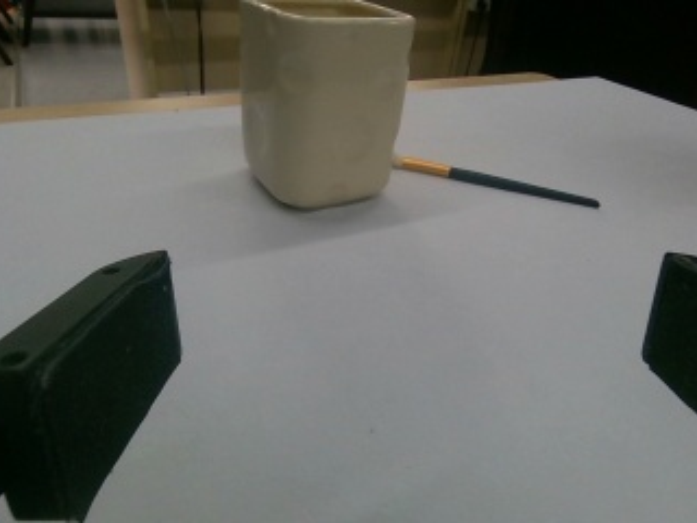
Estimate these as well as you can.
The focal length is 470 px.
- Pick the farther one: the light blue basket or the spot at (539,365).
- This image doesn't seem to have a light blue basket in it.
- Give me the depth of the cup.
- The distance between the camera and the cup comes out to 246 millimeters.
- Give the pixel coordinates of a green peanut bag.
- This photo doesn't show any green peanut bag.
- Give me the range from the camera to the spot at (59,290).
- The spot at (59,290) appears at a camera distance of 218 millimeters.
